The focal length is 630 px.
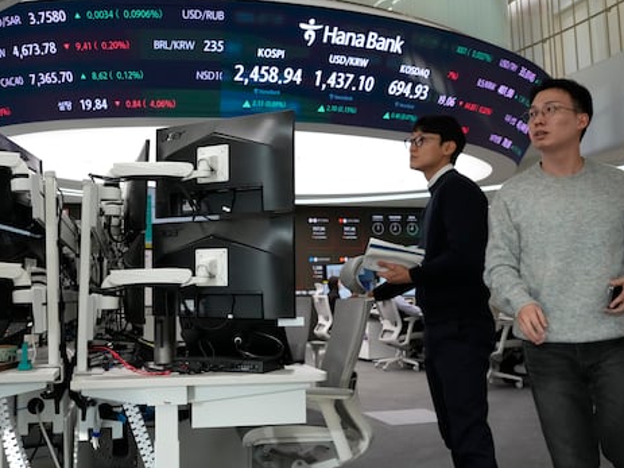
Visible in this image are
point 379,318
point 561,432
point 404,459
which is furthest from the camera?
point 379,318

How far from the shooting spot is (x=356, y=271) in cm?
211

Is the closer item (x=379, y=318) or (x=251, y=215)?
(x=251, y=215)

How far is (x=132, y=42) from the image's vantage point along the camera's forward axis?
4657 mm

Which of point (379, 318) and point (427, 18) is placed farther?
point (379, 318)

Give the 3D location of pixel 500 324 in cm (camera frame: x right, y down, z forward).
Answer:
(184, 88, 624)

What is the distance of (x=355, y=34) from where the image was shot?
5.11 meters

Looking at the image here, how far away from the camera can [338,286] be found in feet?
29.6

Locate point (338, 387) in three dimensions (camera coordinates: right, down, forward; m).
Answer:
(0.10, 0.57, 2.34)

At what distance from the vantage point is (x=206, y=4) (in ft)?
15.4

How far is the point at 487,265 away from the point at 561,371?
31 centimetres

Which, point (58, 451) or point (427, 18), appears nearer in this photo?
point (58, 451)

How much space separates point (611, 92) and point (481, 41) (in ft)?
8.97

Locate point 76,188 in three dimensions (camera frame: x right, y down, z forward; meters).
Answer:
(-2.93, -0.57, 7.76)

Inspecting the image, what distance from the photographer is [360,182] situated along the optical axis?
892 centimetres

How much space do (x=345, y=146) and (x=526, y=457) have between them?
386 centimetres

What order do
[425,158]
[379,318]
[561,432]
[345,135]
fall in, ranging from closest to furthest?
[561,432] < [425,158] < [345,135] < [379,318]

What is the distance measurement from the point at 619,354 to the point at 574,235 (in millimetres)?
295

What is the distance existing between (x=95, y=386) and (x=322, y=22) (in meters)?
4.03

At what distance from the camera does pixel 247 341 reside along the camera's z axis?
1938 mm

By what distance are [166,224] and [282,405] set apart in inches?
24.7

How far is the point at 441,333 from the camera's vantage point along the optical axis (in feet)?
6.79

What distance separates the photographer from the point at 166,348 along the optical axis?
1859 millimetres
